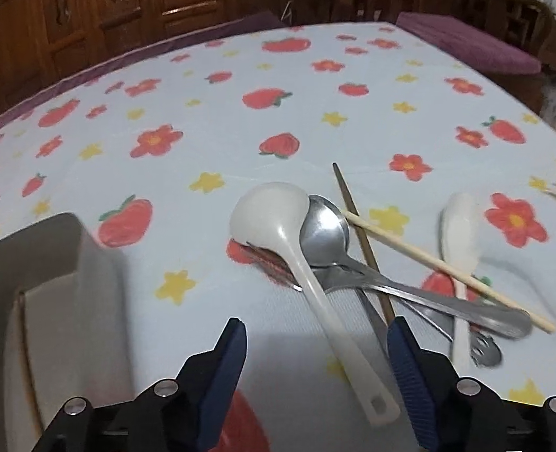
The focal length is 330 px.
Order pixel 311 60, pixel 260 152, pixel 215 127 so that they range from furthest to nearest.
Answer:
pixel 311 60 > pixel 215 127 > pixel 260 152

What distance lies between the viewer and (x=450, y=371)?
0.077 metres

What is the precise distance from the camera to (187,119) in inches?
12.85

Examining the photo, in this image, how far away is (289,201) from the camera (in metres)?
0.197

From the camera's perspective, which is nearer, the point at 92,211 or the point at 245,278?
the point at 245,278

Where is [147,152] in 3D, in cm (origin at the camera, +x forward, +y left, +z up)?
(29.5, 12.8, 7.2)

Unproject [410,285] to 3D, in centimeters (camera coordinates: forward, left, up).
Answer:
(17.9, -7.8, -3.5)

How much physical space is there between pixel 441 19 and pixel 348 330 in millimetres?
1343

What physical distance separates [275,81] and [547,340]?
37.4 cm

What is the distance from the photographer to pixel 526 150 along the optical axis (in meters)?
0.260

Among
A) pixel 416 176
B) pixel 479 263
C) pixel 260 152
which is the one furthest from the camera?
pixel 260 152

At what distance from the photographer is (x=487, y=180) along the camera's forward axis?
0.233 m

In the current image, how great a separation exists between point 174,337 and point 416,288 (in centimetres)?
14.1

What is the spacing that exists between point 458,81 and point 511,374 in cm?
38.1

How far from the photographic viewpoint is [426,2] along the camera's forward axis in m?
1.053

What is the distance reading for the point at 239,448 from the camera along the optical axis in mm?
130

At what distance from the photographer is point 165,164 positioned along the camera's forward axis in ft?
0.906

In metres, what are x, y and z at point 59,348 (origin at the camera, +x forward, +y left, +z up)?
(0.167, 0.146, -0.076)

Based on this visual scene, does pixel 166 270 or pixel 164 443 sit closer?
pixel 164 443

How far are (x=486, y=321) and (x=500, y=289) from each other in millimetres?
34

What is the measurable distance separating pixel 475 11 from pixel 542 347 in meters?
1.445

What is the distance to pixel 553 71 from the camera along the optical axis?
0.997 m

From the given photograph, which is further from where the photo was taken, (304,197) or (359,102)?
(359,102)
